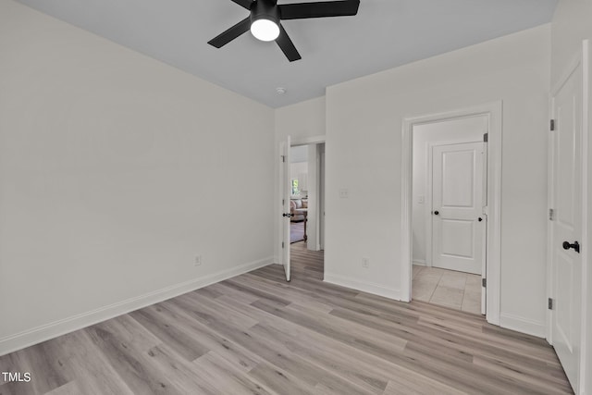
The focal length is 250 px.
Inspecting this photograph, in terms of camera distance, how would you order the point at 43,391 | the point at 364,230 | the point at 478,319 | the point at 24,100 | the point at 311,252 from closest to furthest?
the point at 43,391
the point at 24,100
the point at 478,319
the point at 364,230
the point at 311,252

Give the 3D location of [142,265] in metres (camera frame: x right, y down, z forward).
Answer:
(-1.67, 0.74, 2.70)

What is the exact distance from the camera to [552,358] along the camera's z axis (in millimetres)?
1848

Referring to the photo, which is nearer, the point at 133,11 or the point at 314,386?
the point at 314,386

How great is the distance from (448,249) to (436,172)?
4.11 feet

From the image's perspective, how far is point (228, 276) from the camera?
3.57m

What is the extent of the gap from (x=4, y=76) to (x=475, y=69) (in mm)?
4035

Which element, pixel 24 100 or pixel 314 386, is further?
pixel 24 100

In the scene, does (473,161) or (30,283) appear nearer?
(30,283)

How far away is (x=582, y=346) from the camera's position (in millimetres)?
1330

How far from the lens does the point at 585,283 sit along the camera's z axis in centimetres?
131

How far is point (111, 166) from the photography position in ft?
8.00

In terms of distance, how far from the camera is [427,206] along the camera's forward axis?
13.6 feet

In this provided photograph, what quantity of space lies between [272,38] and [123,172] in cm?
198

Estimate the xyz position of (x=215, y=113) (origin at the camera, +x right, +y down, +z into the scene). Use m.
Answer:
(-1.11, -1.15, 3.38)

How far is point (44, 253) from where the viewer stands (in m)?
2.07

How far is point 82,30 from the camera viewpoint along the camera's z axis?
2252mm

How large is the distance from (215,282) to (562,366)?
3404 millimetres

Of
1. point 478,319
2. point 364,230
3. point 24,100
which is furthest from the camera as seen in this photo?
point 364,230

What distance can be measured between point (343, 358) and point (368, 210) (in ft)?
5.56

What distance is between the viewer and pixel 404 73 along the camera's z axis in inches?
111

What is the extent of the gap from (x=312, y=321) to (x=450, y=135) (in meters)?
3.52

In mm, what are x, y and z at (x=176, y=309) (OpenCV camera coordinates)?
(-1278, 1194, 2635)
